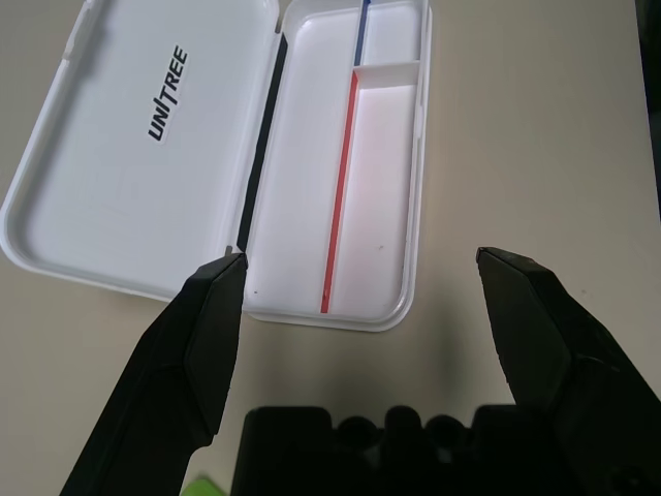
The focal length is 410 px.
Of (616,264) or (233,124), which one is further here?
(233,124)

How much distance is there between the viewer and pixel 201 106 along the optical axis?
0.202 meters

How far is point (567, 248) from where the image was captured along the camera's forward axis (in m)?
0.179

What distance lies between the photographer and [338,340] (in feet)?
0.600

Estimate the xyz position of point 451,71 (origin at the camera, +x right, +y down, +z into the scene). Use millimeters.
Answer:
(66, -98, 223)

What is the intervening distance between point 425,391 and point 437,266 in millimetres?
55

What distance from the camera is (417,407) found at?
168 mm

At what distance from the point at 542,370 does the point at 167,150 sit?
174 millimetres

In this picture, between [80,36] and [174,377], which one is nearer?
[174,377]

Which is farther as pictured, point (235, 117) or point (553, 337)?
point (235, 117)

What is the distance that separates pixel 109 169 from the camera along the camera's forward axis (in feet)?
0.560

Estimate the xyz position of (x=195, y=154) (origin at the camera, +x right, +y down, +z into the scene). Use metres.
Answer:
(-0.065, -0.046, 0.197)

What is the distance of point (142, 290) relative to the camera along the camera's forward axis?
0.173m

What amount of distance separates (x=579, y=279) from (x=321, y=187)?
0.125m

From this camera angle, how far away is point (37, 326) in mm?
214

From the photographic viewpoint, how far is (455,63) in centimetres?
22.4

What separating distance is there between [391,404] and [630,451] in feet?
0.372
